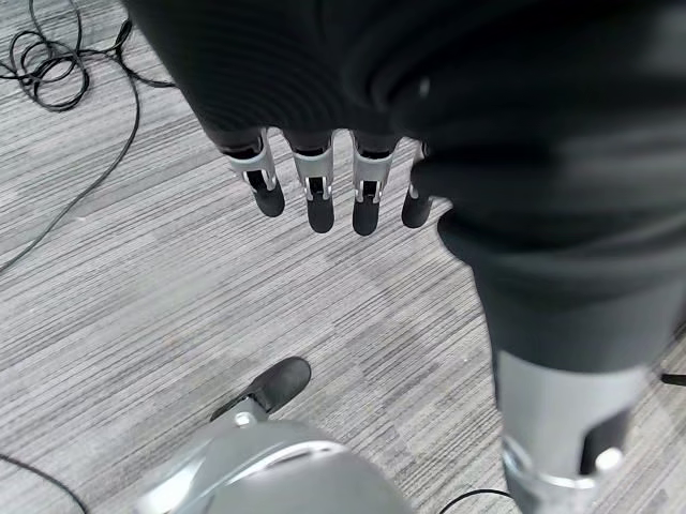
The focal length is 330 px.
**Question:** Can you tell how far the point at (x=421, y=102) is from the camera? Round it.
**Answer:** 6 centimetres

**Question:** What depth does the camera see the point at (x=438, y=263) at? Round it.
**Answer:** 68 centimetres

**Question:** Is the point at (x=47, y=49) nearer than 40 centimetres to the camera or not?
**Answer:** no

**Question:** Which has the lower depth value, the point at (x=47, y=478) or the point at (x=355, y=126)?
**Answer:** the point at (x=355, y=126)

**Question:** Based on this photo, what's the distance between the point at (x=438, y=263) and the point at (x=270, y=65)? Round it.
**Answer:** 64 centimetres

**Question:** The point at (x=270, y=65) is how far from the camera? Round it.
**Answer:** 7 centimetres

